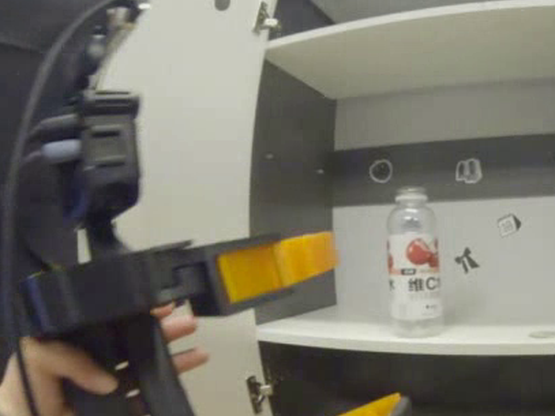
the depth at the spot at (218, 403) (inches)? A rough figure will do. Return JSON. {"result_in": 20}
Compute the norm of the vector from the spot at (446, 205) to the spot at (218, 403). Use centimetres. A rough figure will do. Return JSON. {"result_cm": 53}
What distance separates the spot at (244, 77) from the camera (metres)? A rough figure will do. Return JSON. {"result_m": 0.58}
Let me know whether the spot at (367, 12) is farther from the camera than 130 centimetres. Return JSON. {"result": false}
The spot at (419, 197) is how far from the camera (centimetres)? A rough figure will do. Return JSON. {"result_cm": 52}
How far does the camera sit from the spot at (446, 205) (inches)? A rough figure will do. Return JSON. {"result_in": 29}
